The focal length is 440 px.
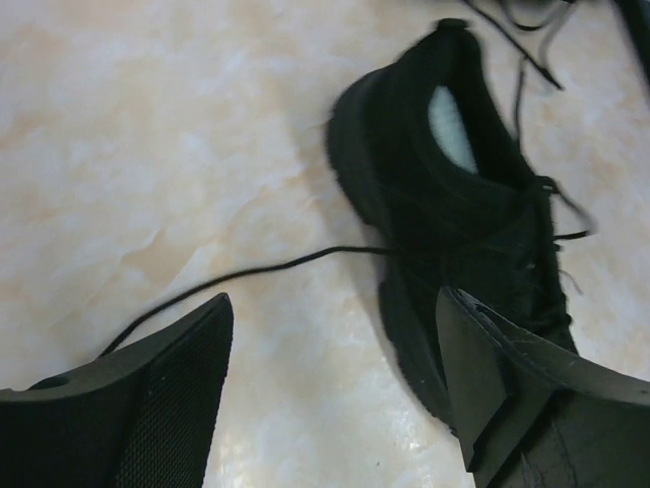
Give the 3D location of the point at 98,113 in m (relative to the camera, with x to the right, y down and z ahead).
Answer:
(-0.141, -0.081, 0.275)

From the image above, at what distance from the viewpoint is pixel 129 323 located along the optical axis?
0.253 meters

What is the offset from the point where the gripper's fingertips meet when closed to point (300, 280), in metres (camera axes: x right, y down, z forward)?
(-0.021, 0.004, 0.139)

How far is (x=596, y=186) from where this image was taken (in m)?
0.389

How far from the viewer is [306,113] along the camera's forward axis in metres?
0.318

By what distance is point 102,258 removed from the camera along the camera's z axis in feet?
0.843

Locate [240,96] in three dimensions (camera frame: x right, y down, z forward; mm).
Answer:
(-59, -102, 306)

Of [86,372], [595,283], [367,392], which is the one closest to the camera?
[86,372]

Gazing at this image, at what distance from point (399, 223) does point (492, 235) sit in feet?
0.178

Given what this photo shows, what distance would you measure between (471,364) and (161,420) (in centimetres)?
7.2

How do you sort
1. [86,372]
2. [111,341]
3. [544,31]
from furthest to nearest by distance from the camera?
[544,31] > [111,341] > [86,372]

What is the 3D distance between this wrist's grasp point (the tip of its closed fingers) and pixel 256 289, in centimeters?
13.8

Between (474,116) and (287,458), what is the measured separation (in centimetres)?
23.7

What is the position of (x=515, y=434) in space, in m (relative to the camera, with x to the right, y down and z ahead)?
(0.036, 0.036, 0.081)

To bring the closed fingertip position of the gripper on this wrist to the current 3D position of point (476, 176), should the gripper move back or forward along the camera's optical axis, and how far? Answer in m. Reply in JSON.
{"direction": "forward", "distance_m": 0.085}

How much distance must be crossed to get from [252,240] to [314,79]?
0.133m

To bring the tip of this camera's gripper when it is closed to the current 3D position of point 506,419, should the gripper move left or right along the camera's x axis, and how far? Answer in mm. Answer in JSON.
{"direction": "right", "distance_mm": 31}

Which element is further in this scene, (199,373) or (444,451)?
(444,451)

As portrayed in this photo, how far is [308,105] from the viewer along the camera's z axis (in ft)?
1.050

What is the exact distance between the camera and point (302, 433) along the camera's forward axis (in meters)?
0.266

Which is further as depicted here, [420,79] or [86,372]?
[420,79]

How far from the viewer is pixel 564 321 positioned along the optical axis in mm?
249

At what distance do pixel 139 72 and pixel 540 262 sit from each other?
0.899 feet

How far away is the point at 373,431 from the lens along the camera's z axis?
0.916ft

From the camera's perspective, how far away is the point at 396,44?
0.358m

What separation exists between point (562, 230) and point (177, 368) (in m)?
0.361

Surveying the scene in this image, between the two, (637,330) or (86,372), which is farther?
(637,330)
